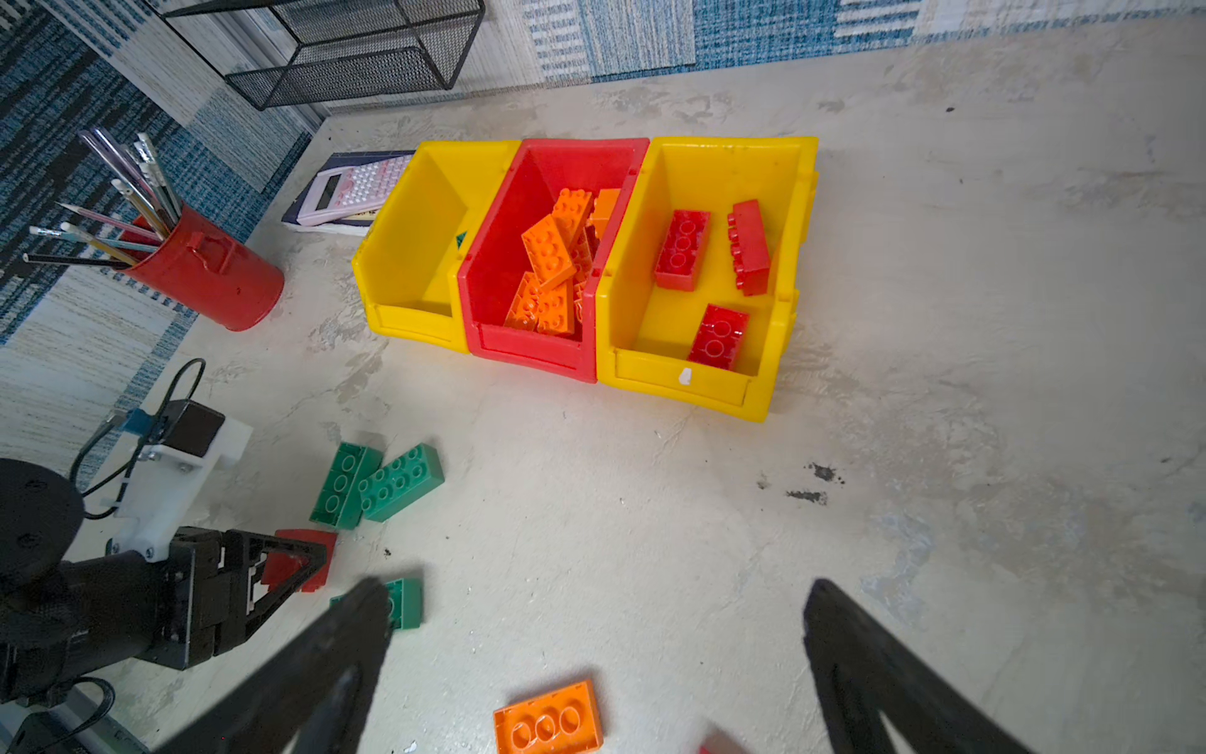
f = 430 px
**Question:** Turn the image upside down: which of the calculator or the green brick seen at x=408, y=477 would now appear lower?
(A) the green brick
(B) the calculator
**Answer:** (B)

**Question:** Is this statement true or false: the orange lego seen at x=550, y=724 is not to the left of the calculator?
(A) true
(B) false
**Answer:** (A)

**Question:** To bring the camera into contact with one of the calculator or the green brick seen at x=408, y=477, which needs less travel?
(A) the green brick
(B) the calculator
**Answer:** (A)

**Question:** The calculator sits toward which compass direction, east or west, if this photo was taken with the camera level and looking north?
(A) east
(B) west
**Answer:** (B)

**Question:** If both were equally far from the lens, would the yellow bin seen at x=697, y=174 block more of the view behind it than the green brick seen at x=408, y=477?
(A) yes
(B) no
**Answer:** (A)

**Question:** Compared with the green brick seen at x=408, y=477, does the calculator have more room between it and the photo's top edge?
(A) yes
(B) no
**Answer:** (B)

